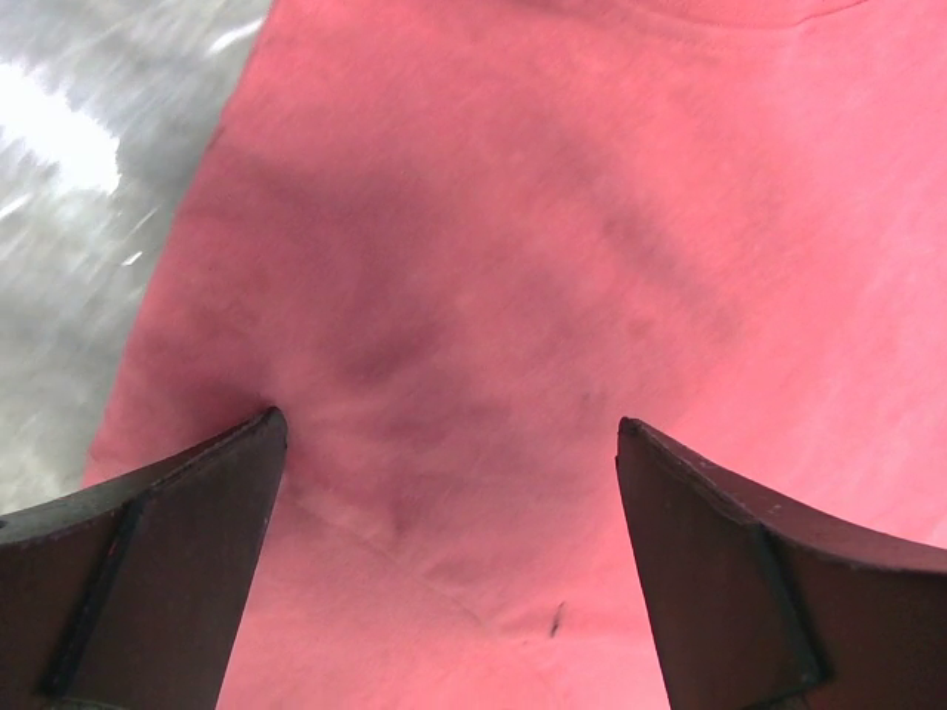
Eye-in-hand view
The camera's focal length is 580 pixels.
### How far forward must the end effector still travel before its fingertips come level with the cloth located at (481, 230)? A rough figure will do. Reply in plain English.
In the gripper's forward direction, the gap from the tips to the cloth located at (481, 230) measures 0.04 m.

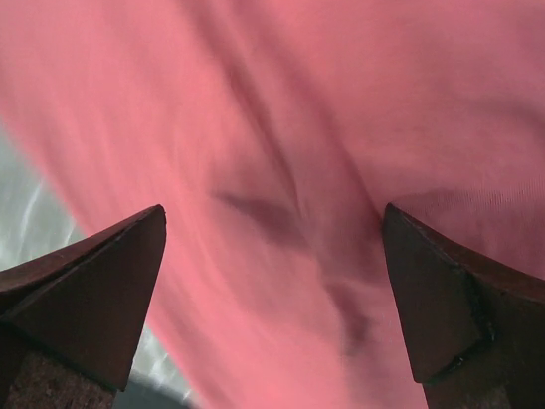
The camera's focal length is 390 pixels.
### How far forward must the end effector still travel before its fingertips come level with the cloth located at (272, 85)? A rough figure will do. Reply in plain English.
In the gripper's forward direction, the gap from the tips to the cloth located at (272, 85) measures 0.04 m.

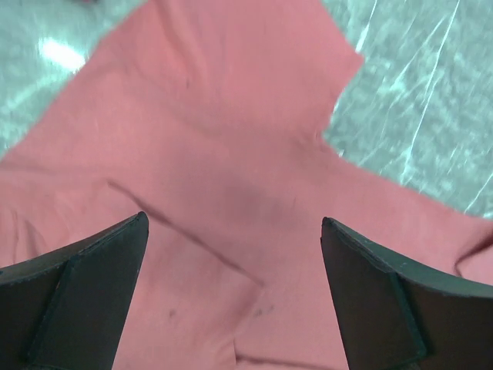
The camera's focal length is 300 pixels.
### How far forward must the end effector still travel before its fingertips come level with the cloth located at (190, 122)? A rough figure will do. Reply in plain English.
In the gripper's forward direction, the gap from the tips to the cloth located at (190, 122) measures 0.13 m.

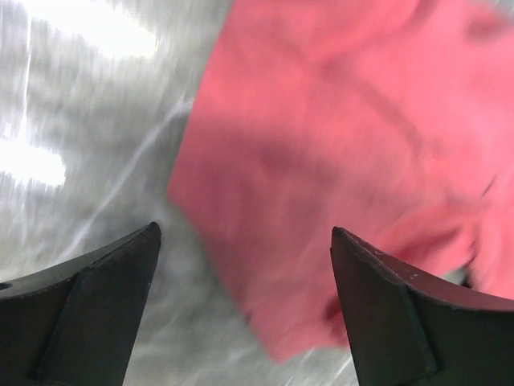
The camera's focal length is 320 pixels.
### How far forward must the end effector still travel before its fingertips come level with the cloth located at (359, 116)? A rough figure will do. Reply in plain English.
In the gripper's forward direction, the gap from the tips to the cloth located at (359, 116) measures 0.06 m.

